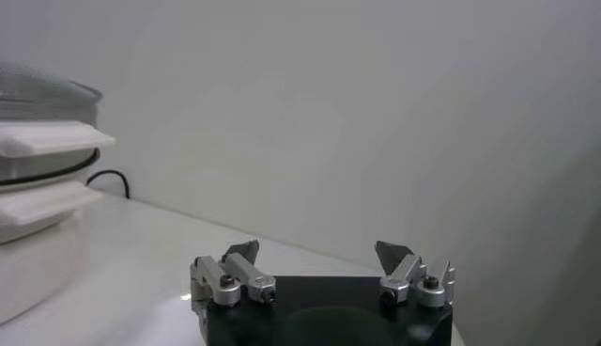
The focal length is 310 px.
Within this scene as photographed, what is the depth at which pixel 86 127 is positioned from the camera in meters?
0.290

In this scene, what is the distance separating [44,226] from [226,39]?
385mm

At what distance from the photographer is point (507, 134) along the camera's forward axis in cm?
47.3

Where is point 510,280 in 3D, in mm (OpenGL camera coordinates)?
(356, -183, -525)

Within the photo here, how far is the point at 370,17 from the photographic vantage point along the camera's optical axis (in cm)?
47.3

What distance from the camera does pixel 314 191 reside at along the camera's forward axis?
0.551m

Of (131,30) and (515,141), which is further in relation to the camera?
(131,30)

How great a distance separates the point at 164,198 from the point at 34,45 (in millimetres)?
380

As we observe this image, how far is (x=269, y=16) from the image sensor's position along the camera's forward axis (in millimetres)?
505

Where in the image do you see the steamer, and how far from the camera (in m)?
[38, 168], 0.268 m

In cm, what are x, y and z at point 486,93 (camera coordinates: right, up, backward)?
(27.9, 12.3, -46.5)

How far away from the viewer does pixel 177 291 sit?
397mm

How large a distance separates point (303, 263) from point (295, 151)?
0.645 ft

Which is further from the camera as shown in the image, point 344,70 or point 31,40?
point 31,40

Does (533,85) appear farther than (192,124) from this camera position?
No

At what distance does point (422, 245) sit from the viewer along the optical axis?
1.765ft

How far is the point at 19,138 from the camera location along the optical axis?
0.223m

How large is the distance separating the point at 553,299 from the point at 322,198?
16.88 inches
